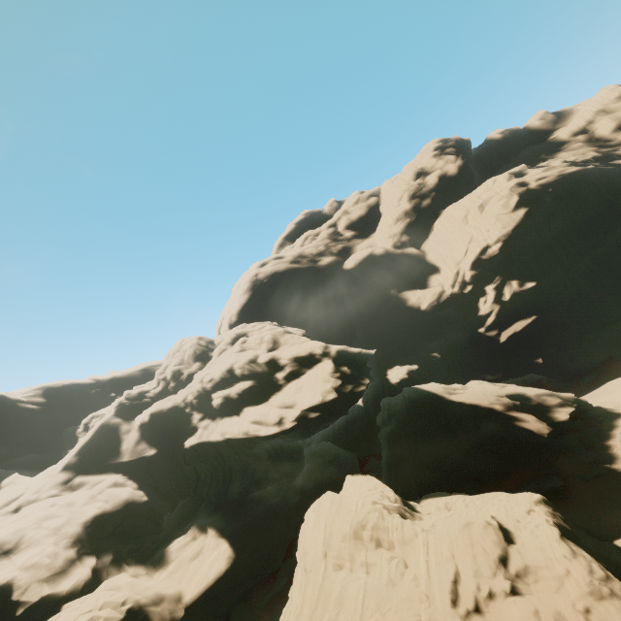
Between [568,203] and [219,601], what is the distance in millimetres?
76262

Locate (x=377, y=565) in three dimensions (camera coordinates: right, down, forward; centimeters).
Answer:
(310, 1170, 1427)

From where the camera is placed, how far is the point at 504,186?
6266 centimetres

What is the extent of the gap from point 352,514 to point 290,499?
1973 centimetres

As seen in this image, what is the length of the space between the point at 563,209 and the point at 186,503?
75.6 metres

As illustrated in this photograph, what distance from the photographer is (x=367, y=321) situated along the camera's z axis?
245ft

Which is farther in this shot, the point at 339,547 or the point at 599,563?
the point at 339,547

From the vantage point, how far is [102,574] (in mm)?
23703

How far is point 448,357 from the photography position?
6003cm

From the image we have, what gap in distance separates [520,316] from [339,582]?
59.5 m

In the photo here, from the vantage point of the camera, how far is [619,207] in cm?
5431

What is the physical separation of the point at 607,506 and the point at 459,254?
2043 inches

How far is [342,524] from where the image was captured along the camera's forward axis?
1667cm

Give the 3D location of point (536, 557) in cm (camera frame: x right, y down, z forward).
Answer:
(899, 984, 1237)

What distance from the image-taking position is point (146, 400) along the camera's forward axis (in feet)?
143

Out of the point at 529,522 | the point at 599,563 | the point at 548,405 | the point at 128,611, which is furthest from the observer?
the point at 548,405

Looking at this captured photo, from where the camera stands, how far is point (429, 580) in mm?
12867

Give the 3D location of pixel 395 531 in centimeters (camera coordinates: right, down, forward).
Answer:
(424, 1103, 1552)

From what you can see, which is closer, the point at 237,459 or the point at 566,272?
the point at 237,459

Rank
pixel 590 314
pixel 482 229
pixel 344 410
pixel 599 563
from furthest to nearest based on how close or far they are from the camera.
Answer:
pixel 482 229 → pixel 590 314 → pixel 344 410 → pixel 599 563

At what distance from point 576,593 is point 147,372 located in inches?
3210

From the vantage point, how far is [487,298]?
201 feet
